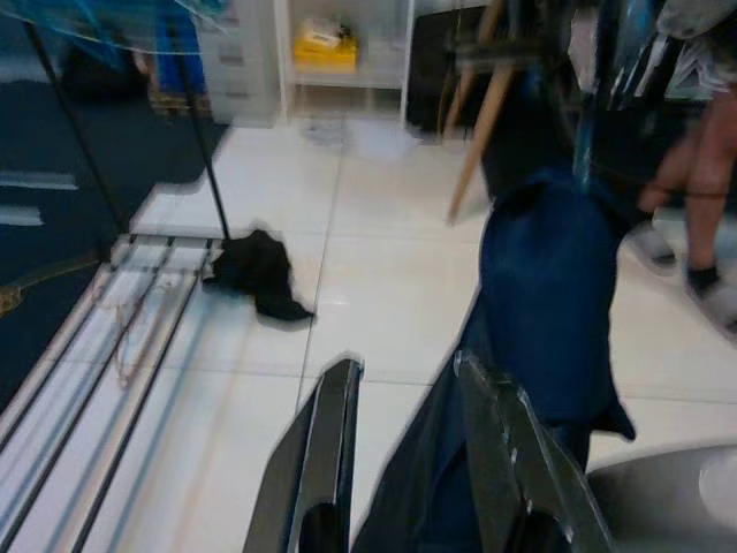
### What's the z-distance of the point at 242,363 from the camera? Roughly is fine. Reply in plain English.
The point at 242,363 sits about 114 cm away.

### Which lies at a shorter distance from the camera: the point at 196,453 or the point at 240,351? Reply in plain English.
It looks like the point at 196,453 is nearer.

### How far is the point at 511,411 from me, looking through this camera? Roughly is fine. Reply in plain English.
About 9 cm from the camera.

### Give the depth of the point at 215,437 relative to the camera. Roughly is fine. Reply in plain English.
Around 99 cm.

